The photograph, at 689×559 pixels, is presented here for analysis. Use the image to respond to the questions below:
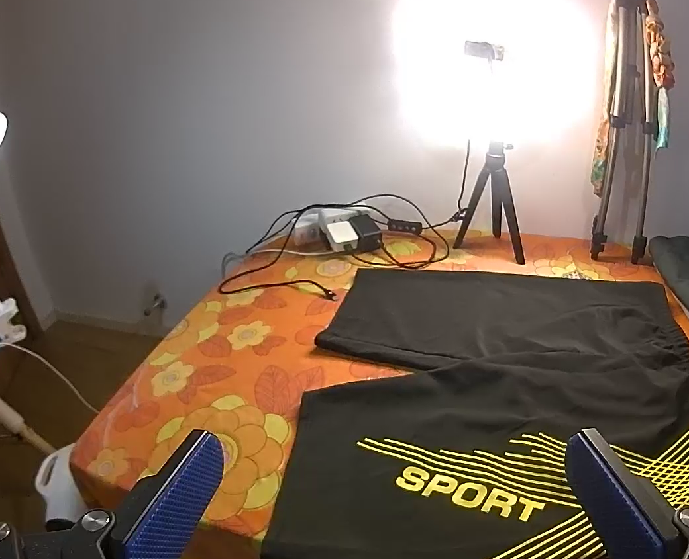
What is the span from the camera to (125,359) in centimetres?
119.9

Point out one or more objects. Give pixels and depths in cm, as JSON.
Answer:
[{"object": "orange flowered table", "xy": [217, 378], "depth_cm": 48.0}, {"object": "tall folded tripod", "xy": [627, 56], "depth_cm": 46.0}, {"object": "small tripod", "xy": [497, 165], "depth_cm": 60.9}]

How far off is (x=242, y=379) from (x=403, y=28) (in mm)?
636

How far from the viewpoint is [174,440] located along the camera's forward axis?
39.2 cm

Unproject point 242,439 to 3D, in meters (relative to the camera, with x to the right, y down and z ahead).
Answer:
(-0.108, 0.160, 0.382)

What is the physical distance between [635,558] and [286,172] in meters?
0.864

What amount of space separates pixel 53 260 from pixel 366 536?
161.0 cm

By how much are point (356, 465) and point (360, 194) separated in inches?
23.38

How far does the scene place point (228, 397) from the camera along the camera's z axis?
443mm

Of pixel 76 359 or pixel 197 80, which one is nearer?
pixel 197 80

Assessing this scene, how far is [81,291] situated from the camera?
52.71 inches

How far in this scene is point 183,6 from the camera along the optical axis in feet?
2.357

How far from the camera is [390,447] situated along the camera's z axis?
341 millimetres

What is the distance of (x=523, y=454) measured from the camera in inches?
11.95

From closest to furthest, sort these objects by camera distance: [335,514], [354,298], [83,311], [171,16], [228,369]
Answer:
[335,514]
[228,369]
[354,298]
[171,16]
[83,311]

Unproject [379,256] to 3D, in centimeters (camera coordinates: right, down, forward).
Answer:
(6.1, -4.1, 72.1)

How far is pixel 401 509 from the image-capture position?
0.927 feet

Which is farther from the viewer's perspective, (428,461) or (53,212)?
(53,212)
